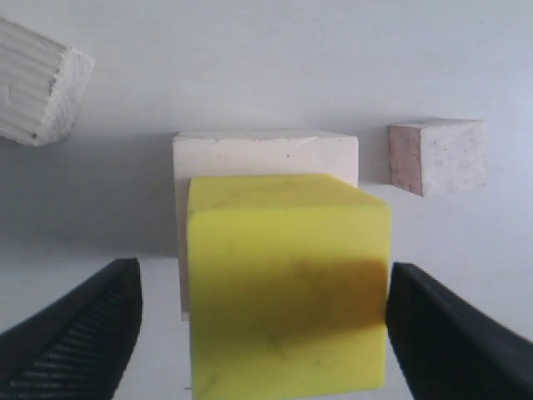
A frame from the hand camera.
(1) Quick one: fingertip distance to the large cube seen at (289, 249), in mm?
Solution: 14 mm.
